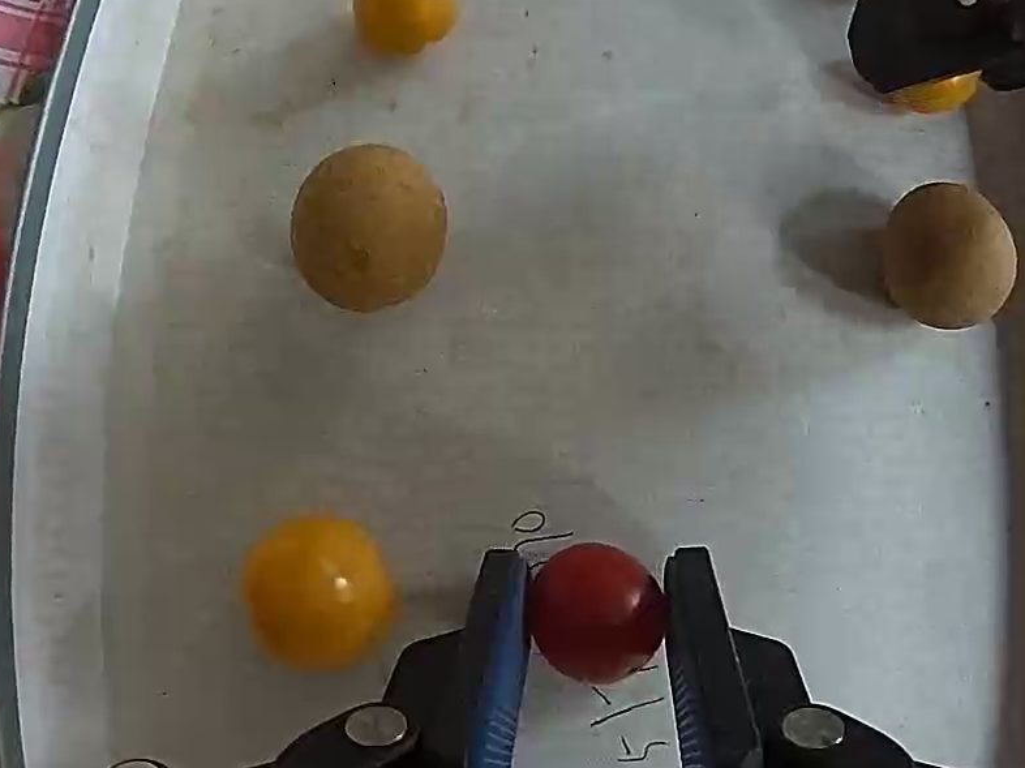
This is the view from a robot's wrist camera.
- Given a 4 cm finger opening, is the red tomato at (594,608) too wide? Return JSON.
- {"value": false}
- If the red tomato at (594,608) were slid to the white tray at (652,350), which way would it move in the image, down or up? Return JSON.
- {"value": "up"}
